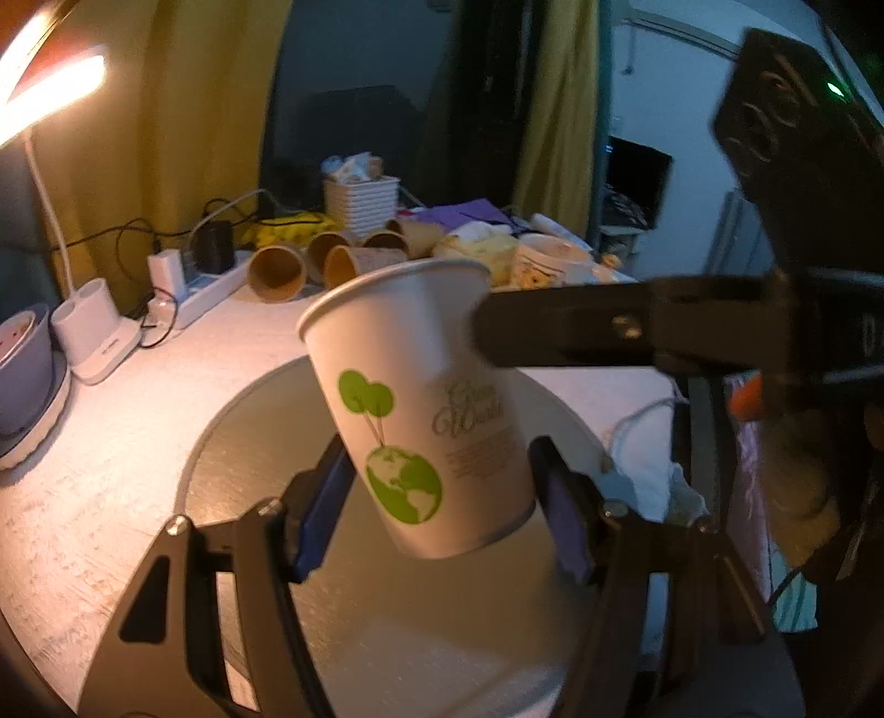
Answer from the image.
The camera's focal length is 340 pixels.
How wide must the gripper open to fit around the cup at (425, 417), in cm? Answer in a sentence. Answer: The cup at (425, 417) is roughly 5 cm across.
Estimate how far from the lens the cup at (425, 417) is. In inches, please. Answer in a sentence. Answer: Looking through the camera, the cup at (425, 417) is about 3 in away.
